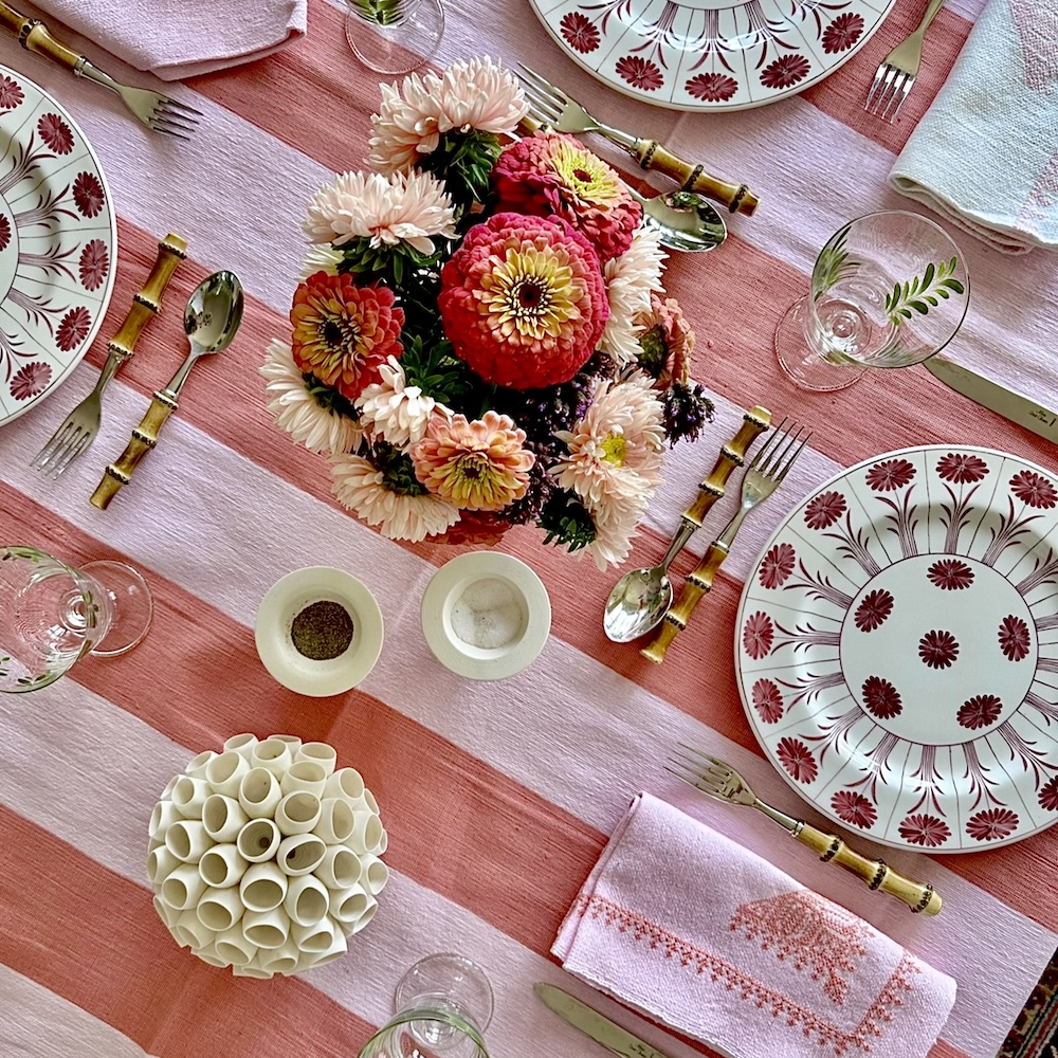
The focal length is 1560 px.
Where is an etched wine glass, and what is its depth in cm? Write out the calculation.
Location: (874, 301)
Edge pixels: (785, 372), (950, 239)
Apparent span = √((950 - 785)² + (372 - 239)²) = 212 px
True span ≈ 13.7 cm
Depth = focal length · true span / apparent span = 1560 · 13.7 / 212 = 100.8 cm
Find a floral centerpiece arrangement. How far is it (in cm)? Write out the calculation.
Location: (486, 329)
Edge pixels: (405, 79), (600, 566)
Apparent span = √((600 - 405)² + (566 - 79)²) = 525 px
True span ≈ 26.9 cm
Depth = focal length · true span / apparent span = 1560 · 26.9 / 525 = 79.9 cm
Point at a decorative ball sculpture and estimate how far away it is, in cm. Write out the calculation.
Location: (266, 855)
Edge pixels: (213, 965), (323, 743)
Apparent span = √((323 - 213)² + (965 - 743)²) = 248 px
True span ≈ 14.7 cm
Depth = focal length · true span / apparent span = 1560 · 14.7 / 248 = 92.5 cm
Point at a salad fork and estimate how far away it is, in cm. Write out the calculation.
Location: (799, 828)
Edge pixels: (674, 756), (938, 911)
Apparent span = √((938 - 674)² + (911 - 756)²) = 306 px
True span ≈ 19.9 cm
Depth = focal length · true span / apparent span = 1560 · 19.9 / 306 = 101.5 cm
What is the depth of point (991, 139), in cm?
100.6
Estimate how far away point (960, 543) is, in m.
1.019
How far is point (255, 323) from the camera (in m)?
1.033
